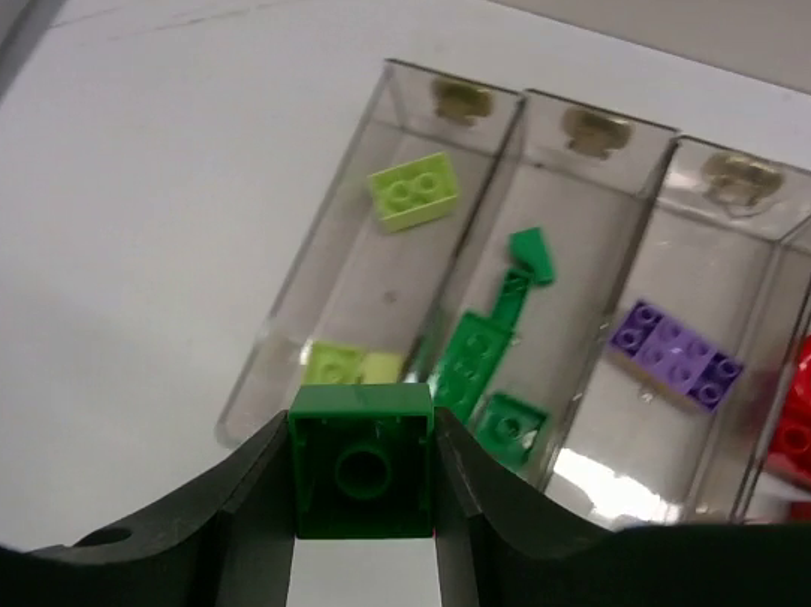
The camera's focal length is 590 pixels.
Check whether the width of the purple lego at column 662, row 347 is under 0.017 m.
nope
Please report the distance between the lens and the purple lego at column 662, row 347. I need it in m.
0.308 m
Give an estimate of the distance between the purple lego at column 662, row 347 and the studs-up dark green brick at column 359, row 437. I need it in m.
0.235 m
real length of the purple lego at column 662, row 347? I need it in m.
0.062 m
